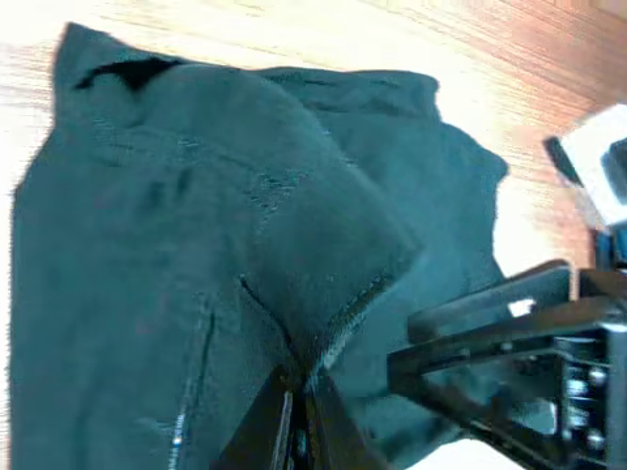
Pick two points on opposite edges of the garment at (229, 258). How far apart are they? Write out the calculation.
True span ≈ 36.3 cm
Opposite edges: (14, 245), (497, 275)
Span in pixels = sqrt((497 - 14)^2 + (275 - 245)^2) = 484 px
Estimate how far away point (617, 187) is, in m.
0.14
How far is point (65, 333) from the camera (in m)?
0.23
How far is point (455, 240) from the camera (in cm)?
36.2
